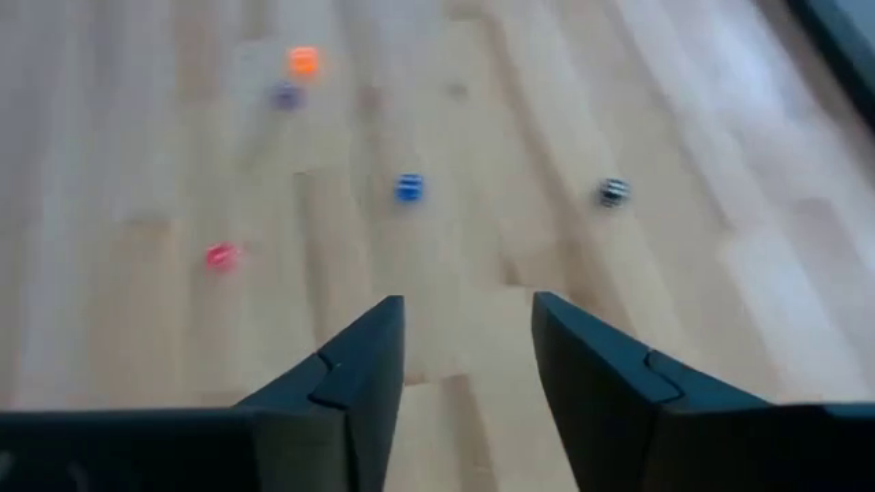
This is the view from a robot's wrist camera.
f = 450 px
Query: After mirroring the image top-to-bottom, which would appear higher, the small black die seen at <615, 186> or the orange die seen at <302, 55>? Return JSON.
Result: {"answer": "the small black die"}
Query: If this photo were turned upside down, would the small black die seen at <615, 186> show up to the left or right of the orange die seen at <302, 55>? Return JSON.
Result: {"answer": "left"}
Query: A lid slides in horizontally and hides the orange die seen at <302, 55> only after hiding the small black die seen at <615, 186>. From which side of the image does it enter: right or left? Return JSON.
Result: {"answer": "right"}
